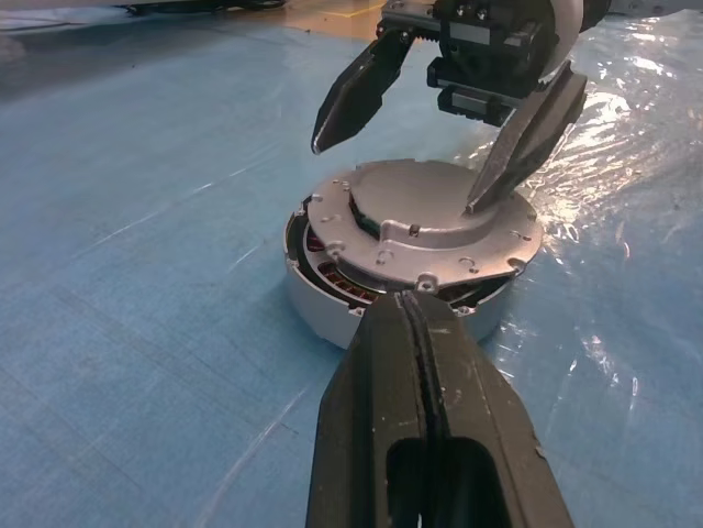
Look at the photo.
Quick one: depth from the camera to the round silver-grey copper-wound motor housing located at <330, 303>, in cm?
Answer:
14.7 centimeters
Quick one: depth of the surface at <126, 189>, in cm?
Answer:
26.5 centimeters
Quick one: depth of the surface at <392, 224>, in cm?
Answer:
15.3 centimeters
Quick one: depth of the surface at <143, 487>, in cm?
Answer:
13.0 centimeters
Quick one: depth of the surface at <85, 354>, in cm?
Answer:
16.8 centimeters
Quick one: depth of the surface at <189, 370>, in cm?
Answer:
16.1 centimeters
